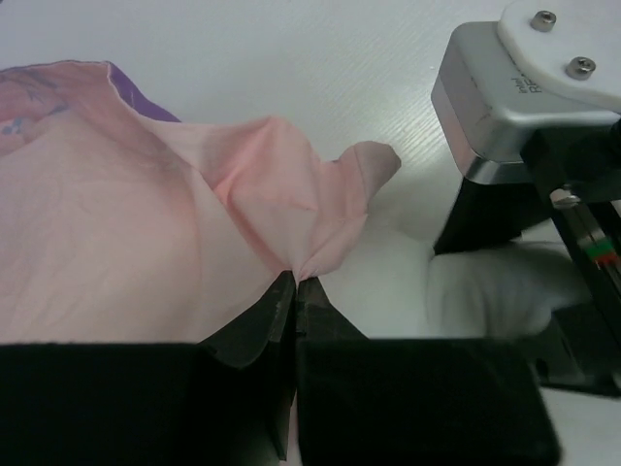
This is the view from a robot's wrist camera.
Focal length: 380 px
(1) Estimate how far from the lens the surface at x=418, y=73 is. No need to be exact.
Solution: ~30 centimetres
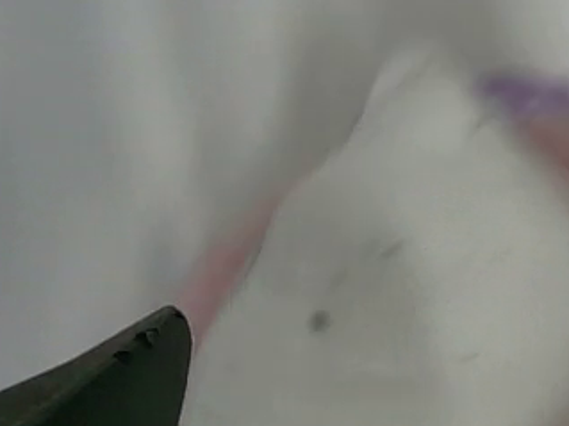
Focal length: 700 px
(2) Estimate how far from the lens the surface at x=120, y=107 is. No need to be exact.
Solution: ~35 centimetres
